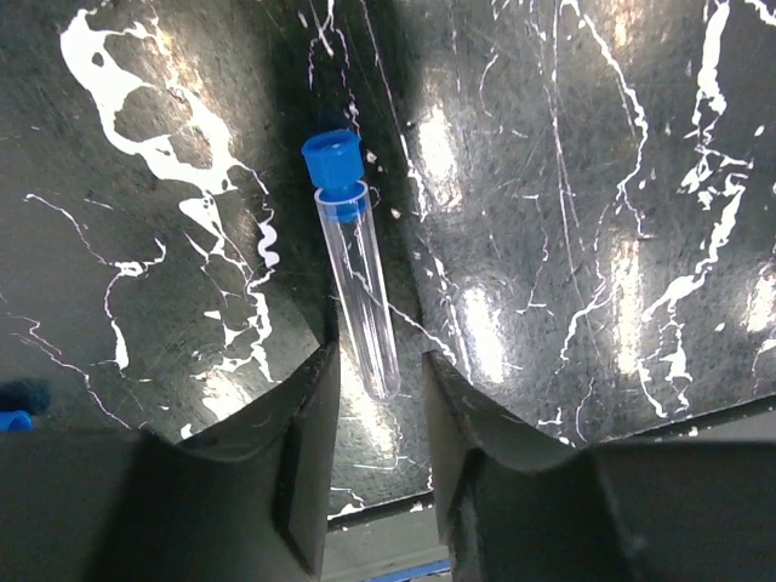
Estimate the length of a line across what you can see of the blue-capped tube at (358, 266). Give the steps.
Real size ≈ 1.3 cm
Edge pixels: (334, 273), (380, 261)
Size in the image = √((380 − 334)² + (273 − 261)²) = 48 px
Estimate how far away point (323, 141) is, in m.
0.11
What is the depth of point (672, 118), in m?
0.12
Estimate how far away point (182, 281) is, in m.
0.13
